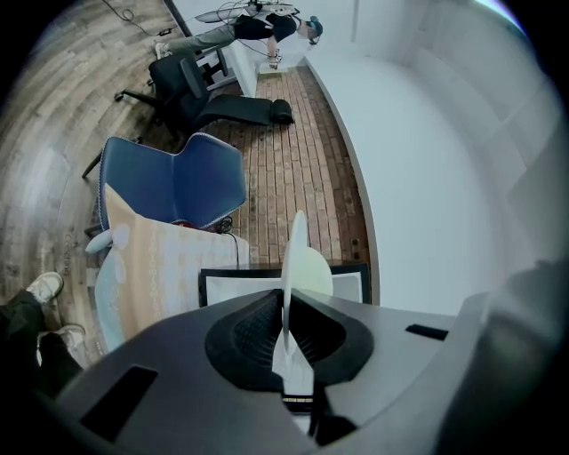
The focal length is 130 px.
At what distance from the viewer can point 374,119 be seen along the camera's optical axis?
2.227 ft

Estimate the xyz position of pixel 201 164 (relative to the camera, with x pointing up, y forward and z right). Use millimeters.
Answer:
(291, 541, -392)

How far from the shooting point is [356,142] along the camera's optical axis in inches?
26.01

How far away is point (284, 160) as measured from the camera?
844mm

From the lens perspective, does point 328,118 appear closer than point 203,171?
No

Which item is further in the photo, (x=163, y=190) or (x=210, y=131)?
(x=210, y=131)

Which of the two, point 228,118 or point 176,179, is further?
point 228,118

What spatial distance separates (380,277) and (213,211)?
0.823 meters

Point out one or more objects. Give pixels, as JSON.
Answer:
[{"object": "plate", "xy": [299, 258]}]

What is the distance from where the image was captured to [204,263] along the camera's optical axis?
0.403 meters

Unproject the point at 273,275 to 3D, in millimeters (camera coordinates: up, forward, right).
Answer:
(-123, 319, -28)

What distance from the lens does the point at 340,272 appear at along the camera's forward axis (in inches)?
11.64

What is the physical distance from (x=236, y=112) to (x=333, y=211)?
888mm

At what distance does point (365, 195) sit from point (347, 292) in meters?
0.524

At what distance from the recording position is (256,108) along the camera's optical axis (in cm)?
76.5

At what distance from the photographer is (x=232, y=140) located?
3.094ft

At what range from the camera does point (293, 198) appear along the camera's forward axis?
785 mm

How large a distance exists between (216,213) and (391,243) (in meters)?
0.834
